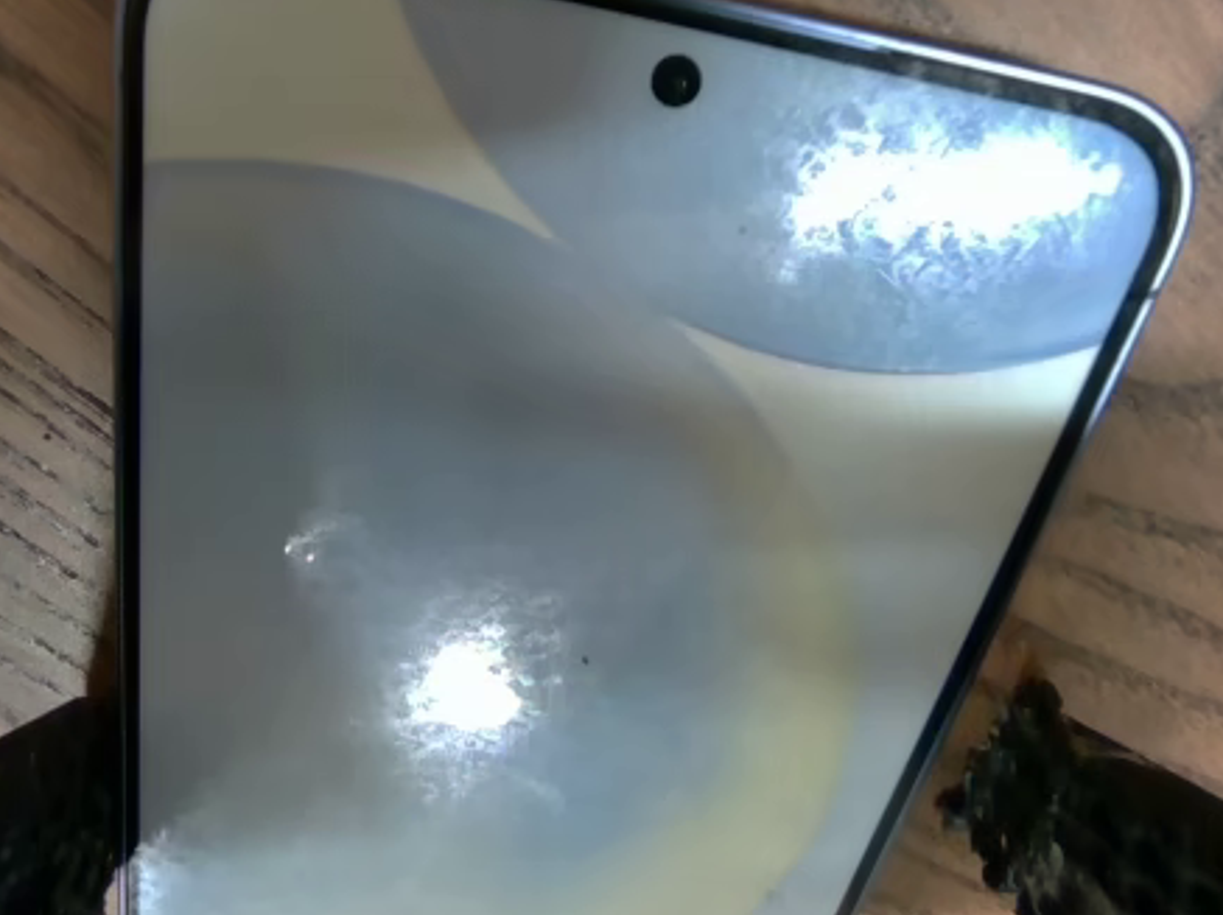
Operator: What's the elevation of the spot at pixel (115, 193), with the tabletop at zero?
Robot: It's 0.000 meters up.
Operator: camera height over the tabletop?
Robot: The camera is at 0.075 meters.
